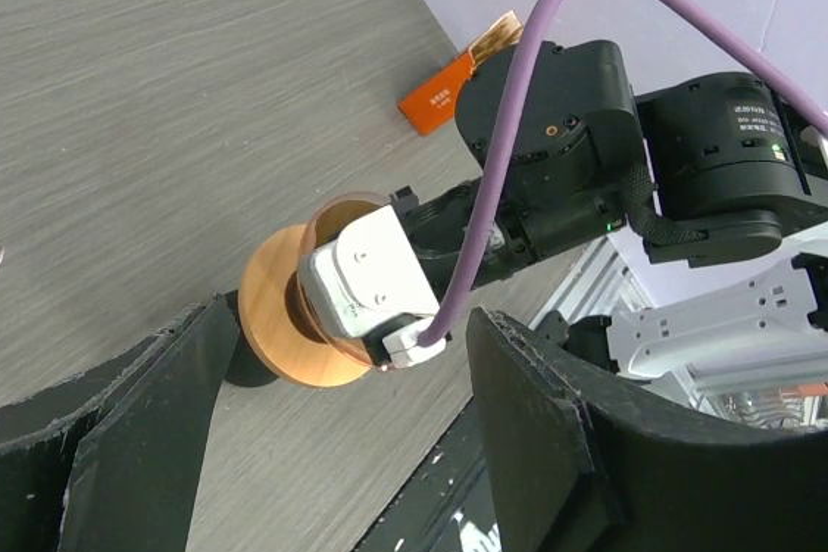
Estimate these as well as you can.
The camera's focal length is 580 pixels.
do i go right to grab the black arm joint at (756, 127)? Yes.
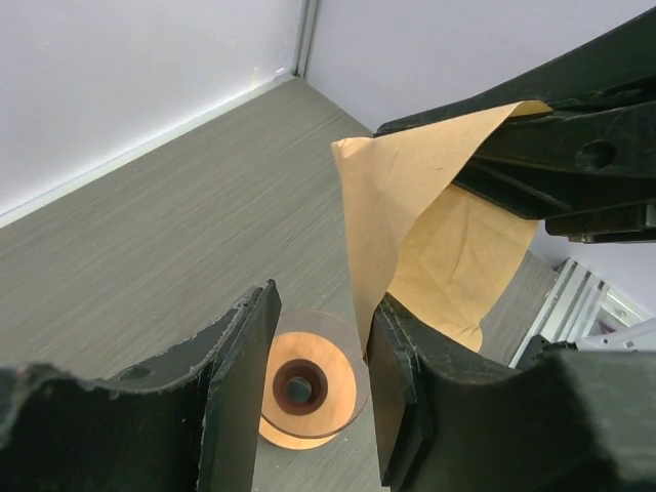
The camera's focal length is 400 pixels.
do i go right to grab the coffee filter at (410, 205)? Yes.
